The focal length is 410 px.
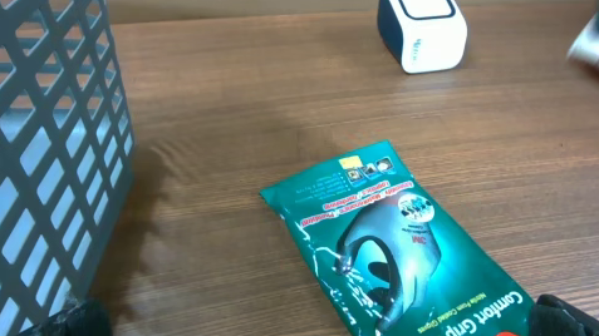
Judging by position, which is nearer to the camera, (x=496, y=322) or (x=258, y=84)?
(x=496, y=322)

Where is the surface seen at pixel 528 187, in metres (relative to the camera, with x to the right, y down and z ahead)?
(0.224, 0.019, 0.385)

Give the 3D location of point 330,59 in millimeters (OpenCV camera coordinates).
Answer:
(42, -145, 546)

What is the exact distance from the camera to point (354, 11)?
0.647 m

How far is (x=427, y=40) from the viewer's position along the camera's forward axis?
0.495 m

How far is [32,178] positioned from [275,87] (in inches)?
12.87

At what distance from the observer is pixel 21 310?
0.676ft

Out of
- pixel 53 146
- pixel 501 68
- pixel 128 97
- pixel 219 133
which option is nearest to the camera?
pixel 53 146

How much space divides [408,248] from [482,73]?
0.326 m

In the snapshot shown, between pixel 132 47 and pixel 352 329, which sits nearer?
pixel 352 329

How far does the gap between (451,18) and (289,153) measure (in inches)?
10.90

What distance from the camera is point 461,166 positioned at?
406 mm

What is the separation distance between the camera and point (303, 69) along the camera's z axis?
52.7 centimetres

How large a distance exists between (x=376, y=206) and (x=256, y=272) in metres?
0.114

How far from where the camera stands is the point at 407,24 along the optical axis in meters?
0.492

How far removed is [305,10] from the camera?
64.8 centimetres

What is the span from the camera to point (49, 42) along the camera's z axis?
0.712 feet

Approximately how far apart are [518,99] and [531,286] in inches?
10.52

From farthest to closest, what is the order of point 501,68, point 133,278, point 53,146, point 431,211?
point 501,68, point 431,211, point 133,278, point 53,146

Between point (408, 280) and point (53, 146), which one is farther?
point (408, 280)

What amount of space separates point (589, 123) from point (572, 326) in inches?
19.14

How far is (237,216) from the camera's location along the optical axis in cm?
35.9

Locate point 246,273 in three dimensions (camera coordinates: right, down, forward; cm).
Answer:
(-4.1, 8.3, 32.0)
